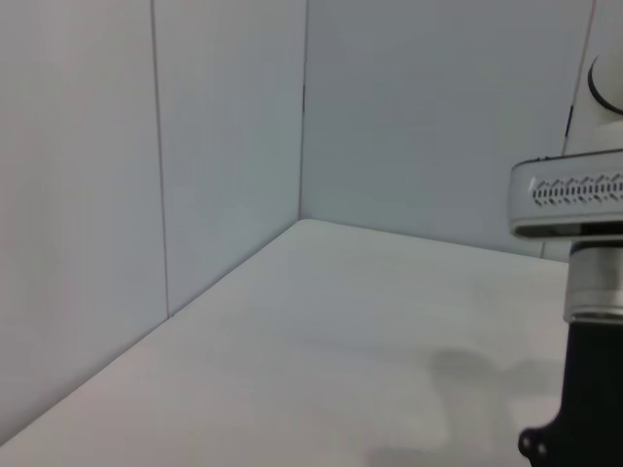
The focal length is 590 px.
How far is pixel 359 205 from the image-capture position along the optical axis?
1010mm

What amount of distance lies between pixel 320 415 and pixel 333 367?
0.266 feet

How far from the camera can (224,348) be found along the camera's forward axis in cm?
65.0

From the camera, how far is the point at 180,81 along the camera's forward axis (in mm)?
645

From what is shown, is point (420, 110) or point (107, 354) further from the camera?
point (420, 110)

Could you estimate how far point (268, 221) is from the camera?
0.931 meters

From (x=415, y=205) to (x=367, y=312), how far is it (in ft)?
0.957

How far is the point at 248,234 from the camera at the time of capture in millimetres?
874

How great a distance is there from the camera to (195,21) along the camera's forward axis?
0.650 meters

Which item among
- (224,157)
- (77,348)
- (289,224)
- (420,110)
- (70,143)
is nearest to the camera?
(70,143)

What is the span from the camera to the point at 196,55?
66.4cm

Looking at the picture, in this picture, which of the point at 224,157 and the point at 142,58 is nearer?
the point at 142,58

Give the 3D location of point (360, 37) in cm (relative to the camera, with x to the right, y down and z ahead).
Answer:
(8.5, -30.5, 91.3)

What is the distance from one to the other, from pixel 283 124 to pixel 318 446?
0.541m

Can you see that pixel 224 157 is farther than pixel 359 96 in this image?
No

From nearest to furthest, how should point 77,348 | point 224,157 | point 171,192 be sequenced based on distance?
1. point 77,348
2. point 171,192
3. point 224,157

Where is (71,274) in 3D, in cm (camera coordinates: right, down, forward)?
(-21.3, 3.5, 54.5)

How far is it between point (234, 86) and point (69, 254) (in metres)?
0.323

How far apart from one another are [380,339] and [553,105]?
17.03 inches

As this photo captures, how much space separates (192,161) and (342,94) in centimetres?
35.1

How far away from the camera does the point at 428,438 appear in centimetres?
53.1

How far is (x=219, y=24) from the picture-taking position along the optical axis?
2.290 feet

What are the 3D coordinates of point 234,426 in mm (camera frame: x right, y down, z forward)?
(-64, 171, 533)
